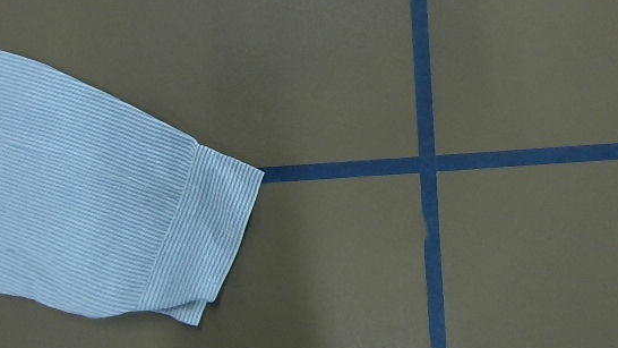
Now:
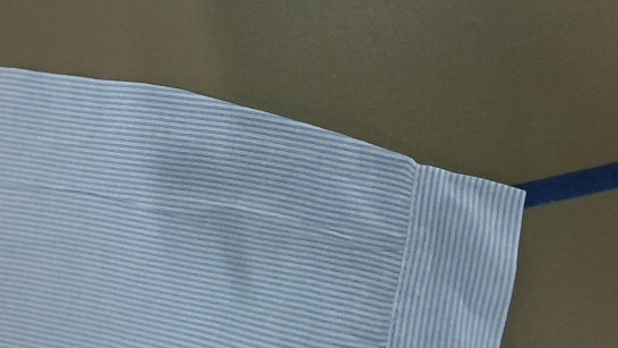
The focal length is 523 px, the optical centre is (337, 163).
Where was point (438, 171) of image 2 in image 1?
[210, 151]
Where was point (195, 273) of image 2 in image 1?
[39, 193]
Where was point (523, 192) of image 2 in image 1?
[262, 173]
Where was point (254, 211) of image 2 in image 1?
[85, 157]
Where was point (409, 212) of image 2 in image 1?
[187, 174]
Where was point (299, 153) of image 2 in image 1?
[122, 123]
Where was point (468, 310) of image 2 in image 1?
[214, 241]
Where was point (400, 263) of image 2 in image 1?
[176, 206]
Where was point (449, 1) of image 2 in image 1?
[236, 41]
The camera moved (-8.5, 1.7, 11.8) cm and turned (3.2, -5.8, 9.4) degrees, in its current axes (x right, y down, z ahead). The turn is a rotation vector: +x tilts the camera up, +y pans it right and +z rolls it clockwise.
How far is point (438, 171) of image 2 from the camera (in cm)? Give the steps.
In image 1: (210, 151)
Lens distortion: small
Corrected for the turn = (210, 151) rotated by (-3.2, 5.8, -9.4) degrees = (267, 196)
Disparity in x = 267 - 438 = -171 px
Pixels from centre = 267 - 337 = -70 px
Depth = (focal length × move right - pixels from centre × move ahead) / disparity = (523 × (-8.5) - (-70) × 11.8) / (-171) = (-4445.5 - (-826)) / (-171) = -3619.5 / (-171) = 21.2 cm
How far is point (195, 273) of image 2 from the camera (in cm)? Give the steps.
In image 1: (39, 193)
Lens distortion: small
Corrected for the turn = (39, 193) rotated by (-3.2, 5.8, -9.4) degrees = (114, 262)
Disparity in x = 114 - 195 = -81 px
Pixels from centre = 114 - 337 = -223 px
Depth = (focal length × move right - pixels from centre × move ahead) / disparity = (523 × (-8.5) - (-223) × 11.8) / (-81) = (-4445.5 - (-2631.4)) / (-81) = -1814.1 / (-81) = 22.4 cm
